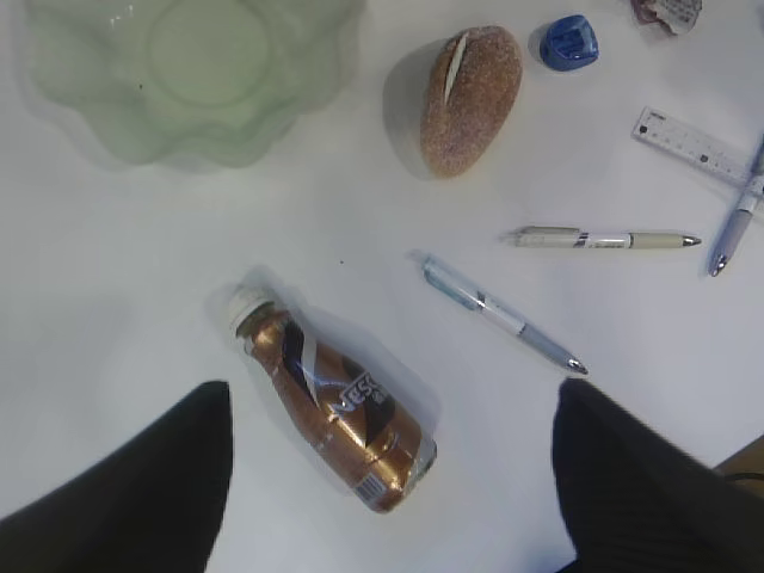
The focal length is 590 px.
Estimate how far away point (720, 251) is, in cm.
44.1
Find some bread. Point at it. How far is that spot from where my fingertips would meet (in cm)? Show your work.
Where the fingertips would meet: pixel (393, 420), depth ≈ 12.0 cm
Bread: pixel (475, 74), depth ≈ 38.7 cm
Ahead = object depth - fingertip depth = 38.7 - 12.0 = 26.7 cm
Right of the fingertips ≈ 5.9 cm
Down from the fingertips ≈ -15.8 cm
Distance = sqrt(ahead^2 + right^2 + down^2) = sqrt(26.7^2 + 5.9^2 + (-15.8)^2) = 31.6 cm
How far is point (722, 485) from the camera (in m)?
0.081
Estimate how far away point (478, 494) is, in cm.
40.4
